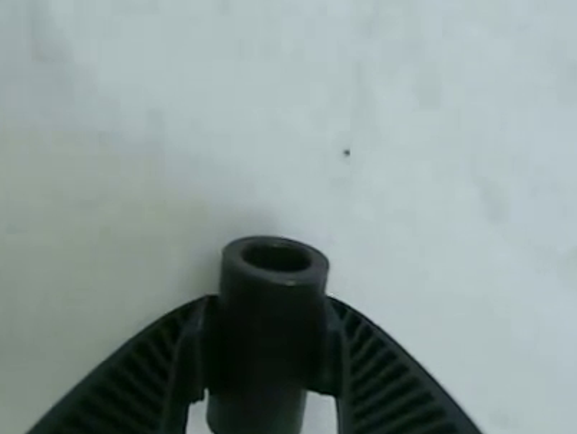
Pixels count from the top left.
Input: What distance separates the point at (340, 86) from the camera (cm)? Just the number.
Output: 11.5
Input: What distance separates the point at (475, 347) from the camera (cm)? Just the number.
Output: 12.8
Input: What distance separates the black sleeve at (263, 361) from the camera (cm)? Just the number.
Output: 11.3
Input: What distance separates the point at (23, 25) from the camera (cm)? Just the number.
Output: 11.2
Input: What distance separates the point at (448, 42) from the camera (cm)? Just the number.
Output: 11.2
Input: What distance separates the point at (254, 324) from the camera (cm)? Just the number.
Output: 11.1
